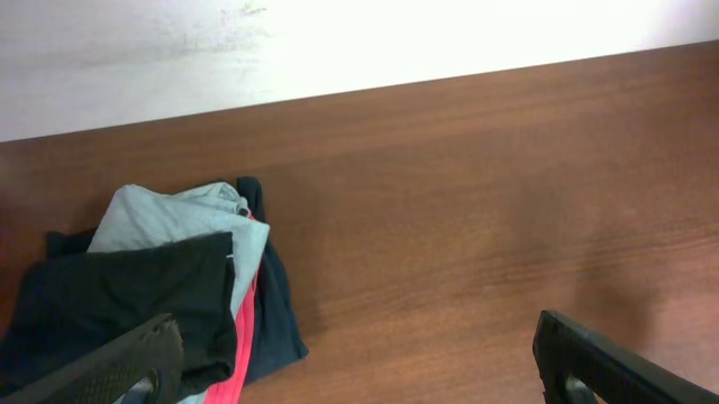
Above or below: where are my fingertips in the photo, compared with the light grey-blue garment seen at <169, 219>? below
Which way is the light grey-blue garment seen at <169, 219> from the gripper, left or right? left
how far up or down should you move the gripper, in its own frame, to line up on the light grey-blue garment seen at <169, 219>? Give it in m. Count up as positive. -0.110
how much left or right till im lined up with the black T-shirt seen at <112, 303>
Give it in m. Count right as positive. -0.217
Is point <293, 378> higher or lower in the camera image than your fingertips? lower
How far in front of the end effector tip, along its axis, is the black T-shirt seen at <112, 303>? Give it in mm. 174
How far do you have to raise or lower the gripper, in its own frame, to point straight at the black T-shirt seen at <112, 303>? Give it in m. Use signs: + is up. -0.147
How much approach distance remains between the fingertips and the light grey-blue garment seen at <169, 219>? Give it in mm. 261
